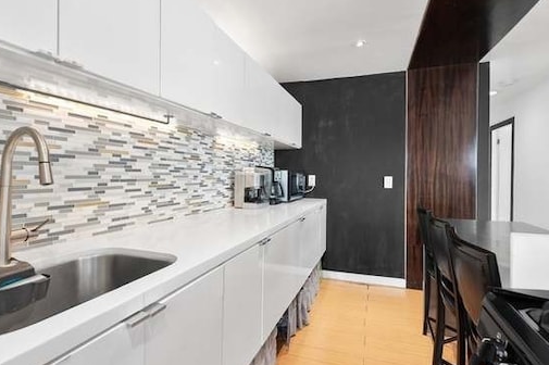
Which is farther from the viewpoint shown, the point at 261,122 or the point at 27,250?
the point at 261,122

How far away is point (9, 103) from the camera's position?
3.41 feet

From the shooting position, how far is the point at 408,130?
312cm

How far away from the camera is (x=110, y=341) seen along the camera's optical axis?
666 millimetres

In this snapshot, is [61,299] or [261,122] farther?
[261,122]

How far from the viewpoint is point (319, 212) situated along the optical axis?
2.97m

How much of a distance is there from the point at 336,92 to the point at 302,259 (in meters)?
2.07

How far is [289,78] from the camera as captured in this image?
3479 millimetres

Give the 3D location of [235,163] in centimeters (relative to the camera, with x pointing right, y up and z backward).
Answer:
(-35, 18, -269)

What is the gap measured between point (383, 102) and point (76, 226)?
3032 mm

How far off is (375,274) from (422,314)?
73 cm

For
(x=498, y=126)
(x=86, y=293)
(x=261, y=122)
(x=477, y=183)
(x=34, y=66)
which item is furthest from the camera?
(x=498, y=126)

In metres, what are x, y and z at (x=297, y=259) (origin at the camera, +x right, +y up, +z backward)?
(0.17, -0.56, -2.14)

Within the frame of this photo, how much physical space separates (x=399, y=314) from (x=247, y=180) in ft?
5.87

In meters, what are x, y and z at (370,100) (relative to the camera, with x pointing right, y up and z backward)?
(1.10, 0.94, -3.27)

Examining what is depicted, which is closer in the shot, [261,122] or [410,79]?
[261,122]

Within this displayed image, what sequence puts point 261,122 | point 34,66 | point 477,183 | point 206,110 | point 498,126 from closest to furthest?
point 34,66
point 206,110
point 261,122
point 477,183
point 498,126

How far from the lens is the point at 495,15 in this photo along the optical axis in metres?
1.82

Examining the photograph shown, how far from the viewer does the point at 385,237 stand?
3231mm

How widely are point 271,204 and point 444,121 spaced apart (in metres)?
2.00

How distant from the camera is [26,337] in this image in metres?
0.55

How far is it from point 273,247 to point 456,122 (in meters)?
2.47

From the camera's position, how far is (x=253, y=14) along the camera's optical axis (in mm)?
2047
